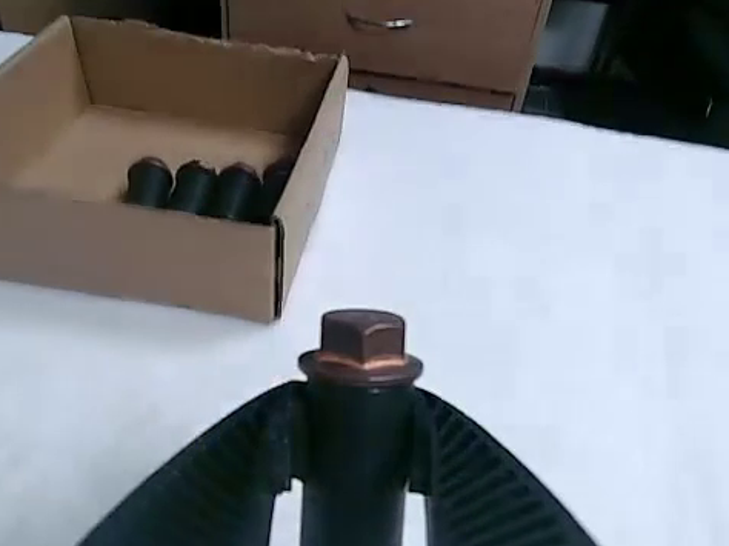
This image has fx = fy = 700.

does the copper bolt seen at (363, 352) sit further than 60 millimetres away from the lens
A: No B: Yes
B: Yes

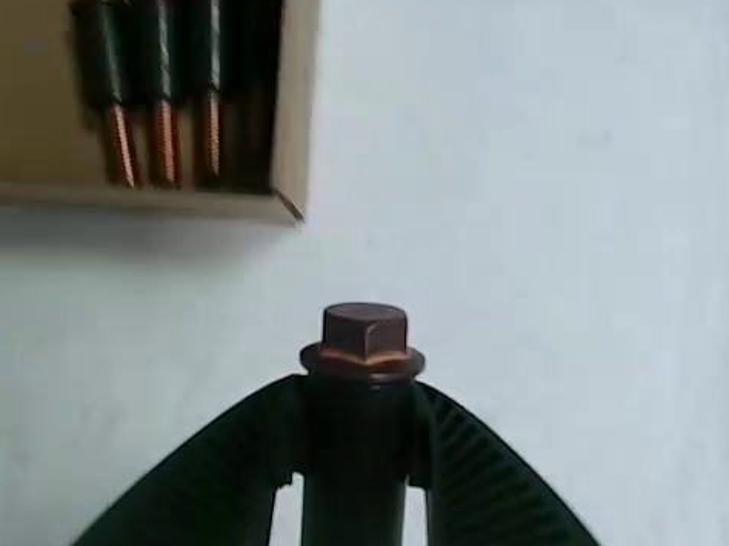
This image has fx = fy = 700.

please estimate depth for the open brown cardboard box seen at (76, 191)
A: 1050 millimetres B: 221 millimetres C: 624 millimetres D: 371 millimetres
B: 221 millimetres

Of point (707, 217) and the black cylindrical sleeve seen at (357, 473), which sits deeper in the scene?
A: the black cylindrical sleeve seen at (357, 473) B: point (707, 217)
B: point (707, 217)

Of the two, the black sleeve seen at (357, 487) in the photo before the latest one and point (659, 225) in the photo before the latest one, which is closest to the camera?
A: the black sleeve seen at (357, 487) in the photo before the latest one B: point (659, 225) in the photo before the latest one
A: the black sleeve seen at (357, 487) in the photo before the latest one

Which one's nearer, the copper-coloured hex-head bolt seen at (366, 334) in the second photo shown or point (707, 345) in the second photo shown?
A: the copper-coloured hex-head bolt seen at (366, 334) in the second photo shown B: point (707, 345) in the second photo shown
A: the copper-coloured hex-head bolt seen at (366, 334) in the second photo shown

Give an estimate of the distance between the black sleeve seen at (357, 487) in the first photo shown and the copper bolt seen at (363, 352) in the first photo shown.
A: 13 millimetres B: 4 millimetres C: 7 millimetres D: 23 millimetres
D: 23 millimetres

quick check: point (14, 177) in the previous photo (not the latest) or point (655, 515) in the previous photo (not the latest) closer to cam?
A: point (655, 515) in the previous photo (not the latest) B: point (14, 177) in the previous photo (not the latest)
A: point (655, 515) in the previous photo (not the latest)

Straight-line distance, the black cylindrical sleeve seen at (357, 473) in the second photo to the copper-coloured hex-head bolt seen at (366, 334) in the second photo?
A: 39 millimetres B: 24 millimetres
B: 24 millimetres

